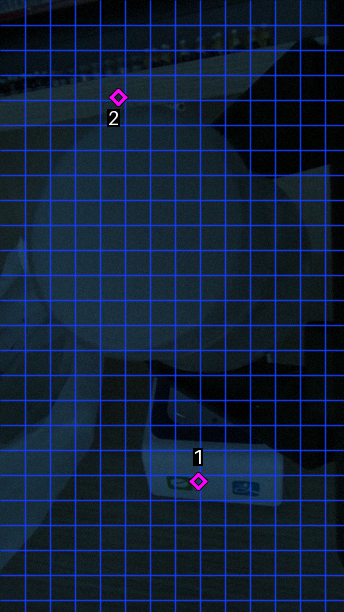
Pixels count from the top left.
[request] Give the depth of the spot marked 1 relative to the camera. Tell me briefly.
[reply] 21.2cm.
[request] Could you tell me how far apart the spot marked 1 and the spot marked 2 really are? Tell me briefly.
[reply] Somewhere around 28.1cm.
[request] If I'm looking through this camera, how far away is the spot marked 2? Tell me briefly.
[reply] Somewhere near 22.8cm.
